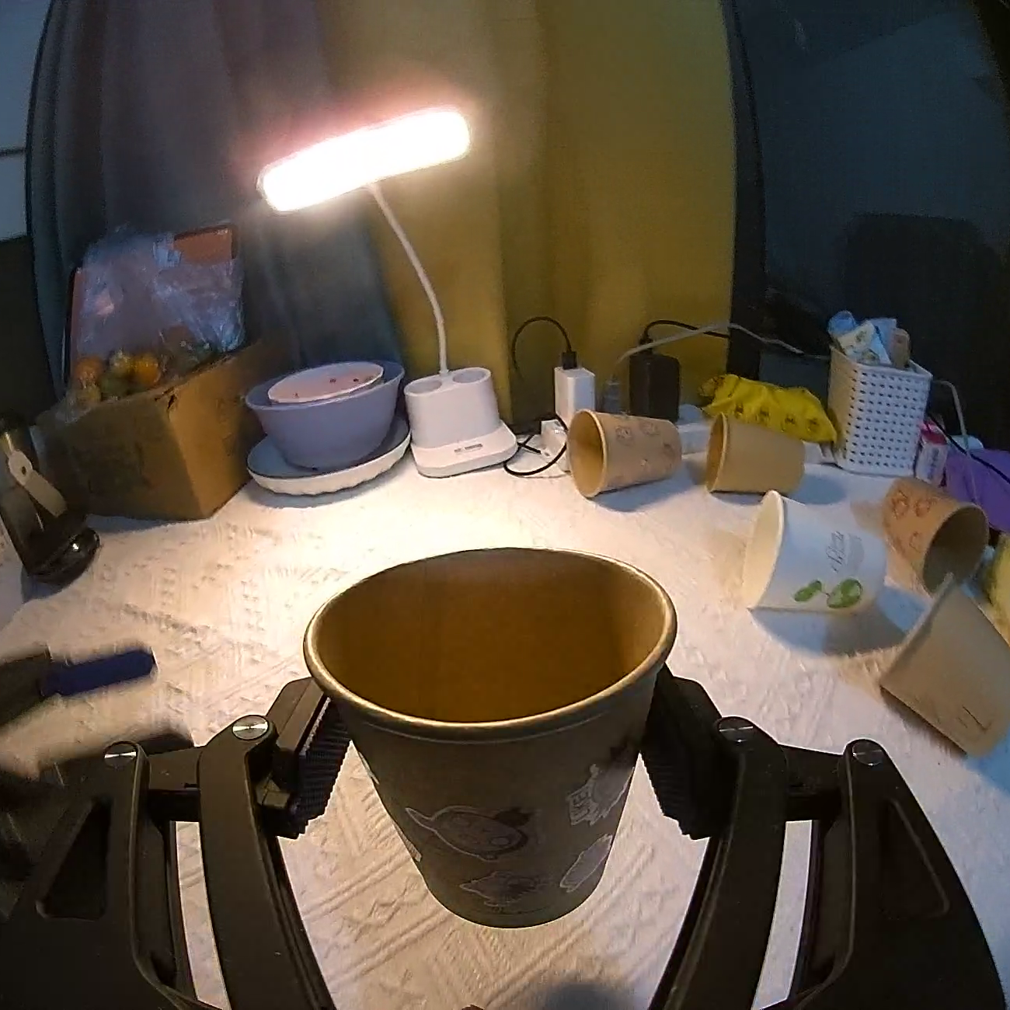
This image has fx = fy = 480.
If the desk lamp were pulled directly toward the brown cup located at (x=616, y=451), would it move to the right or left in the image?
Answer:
right
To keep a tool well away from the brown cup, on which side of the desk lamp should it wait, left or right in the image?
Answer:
left
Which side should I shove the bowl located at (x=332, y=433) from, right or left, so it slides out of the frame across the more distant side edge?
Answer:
left
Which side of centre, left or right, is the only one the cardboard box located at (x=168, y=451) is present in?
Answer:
left
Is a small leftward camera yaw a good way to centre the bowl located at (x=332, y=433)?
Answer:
yes
